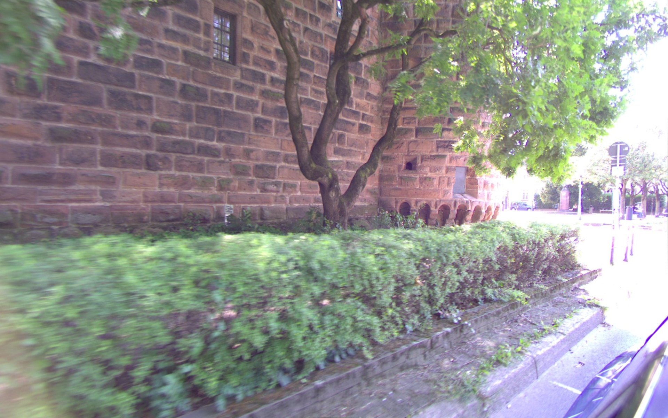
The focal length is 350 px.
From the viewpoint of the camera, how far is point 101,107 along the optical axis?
7.12 m

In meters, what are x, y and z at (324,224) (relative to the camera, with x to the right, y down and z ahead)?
(-0.14, 0.47, 8.88)

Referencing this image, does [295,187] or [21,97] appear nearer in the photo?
[21,97]

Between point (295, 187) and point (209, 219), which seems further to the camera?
point (295, 187)

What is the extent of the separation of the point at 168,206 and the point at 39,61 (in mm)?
6329

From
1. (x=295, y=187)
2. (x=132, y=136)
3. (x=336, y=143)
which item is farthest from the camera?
(x=336, y=143)

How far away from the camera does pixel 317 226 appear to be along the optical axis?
855 cm

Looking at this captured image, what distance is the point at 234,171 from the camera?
902 centimetres

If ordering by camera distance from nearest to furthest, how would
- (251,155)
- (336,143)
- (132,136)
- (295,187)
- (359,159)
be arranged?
(132,136) < (251,155) < (295,187) < (336,143) < (359,159)

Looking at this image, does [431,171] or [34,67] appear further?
[431,171]

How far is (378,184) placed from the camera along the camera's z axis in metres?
12.8

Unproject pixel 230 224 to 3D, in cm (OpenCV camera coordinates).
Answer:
(-233, 43, 814)

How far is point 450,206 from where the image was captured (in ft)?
41.2

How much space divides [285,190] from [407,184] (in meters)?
4.79

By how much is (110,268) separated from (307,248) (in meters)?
3.82

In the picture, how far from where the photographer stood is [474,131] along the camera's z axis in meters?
7.47

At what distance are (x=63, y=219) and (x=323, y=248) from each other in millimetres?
5275

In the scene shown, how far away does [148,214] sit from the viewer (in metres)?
7.76

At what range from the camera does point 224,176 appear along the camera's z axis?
890 centimetres

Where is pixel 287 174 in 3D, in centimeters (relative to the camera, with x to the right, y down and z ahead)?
(-123, -86, 1012)

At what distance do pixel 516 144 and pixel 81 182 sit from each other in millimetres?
7703

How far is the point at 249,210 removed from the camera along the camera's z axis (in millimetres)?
8133

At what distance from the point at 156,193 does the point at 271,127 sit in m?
3.53
